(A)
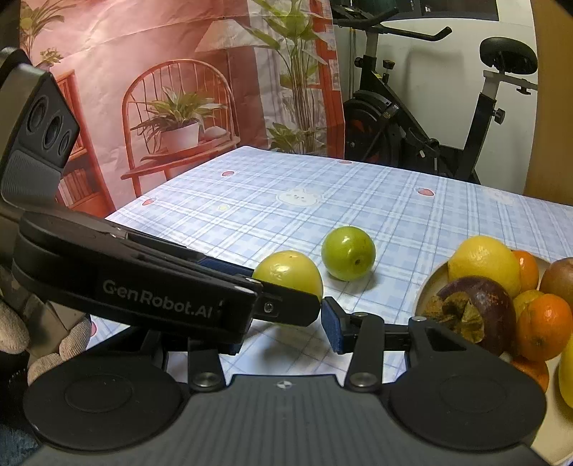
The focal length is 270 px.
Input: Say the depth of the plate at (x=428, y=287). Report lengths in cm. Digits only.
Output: 17
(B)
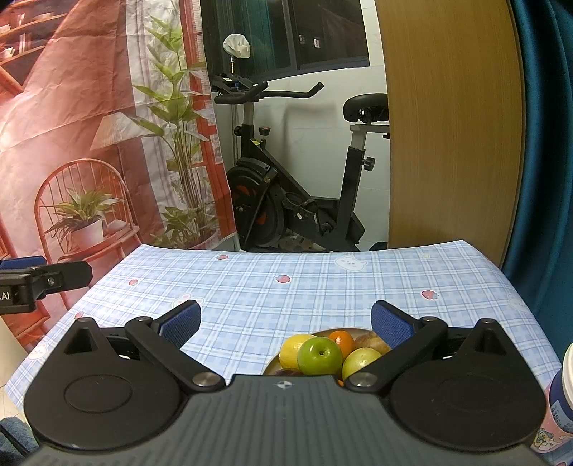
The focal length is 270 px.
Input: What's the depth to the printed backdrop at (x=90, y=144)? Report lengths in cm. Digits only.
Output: 74
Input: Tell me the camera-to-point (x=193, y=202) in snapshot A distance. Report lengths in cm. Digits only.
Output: 40
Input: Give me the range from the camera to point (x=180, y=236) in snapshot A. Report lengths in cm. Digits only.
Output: 32
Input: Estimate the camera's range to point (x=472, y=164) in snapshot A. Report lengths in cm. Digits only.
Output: 76
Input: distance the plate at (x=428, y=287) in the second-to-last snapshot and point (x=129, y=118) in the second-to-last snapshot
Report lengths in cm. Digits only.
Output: 93
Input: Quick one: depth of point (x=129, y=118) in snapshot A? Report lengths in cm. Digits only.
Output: 72
